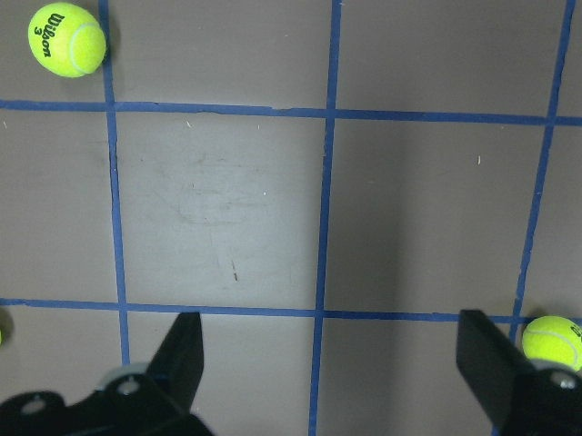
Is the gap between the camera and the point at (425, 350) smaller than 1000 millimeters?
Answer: Yes.
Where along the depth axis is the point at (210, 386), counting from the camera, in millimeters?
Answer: Around 545 millimeters.
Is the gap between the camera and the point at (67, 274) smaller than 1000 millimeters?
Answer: Yes.
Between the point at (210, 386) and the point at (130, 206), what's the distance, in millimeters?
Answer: Around 249 millimeters.
